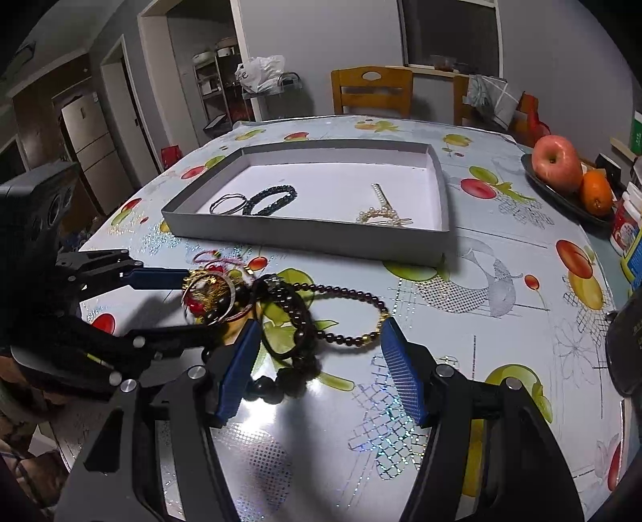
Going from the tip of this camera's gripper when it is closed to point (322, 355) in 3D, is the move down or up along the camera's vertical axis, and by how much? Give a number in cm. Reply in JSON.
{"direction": "down", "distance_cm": 1.9}

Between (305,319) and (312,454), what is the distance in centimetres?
7.9

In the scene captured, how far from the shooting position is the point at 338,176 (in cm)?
30.3

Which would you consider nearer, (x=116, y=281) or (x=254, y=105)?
(x=116, y=281)

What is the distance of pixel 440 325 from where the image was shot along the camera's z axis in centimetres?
14.5

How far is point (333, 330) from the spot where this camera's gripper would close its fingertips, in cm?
2.8

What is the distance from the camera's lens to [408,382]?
0.260ft

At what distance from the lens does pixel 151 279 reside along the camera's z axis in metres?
0.17

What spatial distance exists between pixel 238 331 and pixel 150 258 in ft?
0.56

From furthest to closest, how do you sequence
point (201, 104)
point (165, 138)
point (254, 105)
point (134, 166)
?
1. point (134, 166)
2. point (201, 104)
3. point (165, 138)
4. point (254, 105)

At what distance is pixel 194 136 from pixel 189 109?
1.027 feet

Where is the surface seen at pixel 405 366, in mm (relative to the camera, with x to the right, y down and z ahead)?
(33, 39, 85)

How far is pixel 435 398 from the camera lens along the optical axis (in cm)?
6.6

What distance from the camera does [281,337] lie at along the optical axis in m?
0.16

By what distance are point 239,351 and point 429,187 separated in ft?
0.86

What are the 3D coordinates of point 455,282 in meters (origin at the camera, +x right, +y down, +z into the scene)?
(0.105, 0.015, 0.167)

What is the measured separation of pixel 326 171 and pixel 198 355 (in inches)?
10.68

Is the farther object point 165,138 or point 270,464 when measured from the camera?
point 165,138

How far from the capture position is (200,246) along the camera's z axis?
241 mm

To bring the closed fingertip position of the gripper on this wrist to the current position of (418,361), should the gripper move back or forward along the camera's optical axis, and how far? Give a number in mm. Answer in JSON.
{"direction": "back", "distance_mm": 46}

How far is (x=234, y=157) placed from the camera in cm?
35.3

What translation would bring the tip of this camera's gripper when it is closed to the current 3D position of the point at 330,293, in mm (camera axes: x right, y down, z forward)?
(7, -15, 48)

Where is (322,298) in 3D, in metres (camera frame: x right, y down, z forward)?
(0.003, 0.025, 0.175)

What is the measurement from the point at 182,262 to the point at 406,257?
0.21 m

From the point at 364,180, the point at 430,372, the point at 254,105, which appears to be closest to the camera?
the point at 430,372

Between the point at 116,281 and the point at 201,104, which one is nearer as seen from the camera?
the point at 116,281

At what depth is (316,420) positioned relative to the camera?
0.12 m
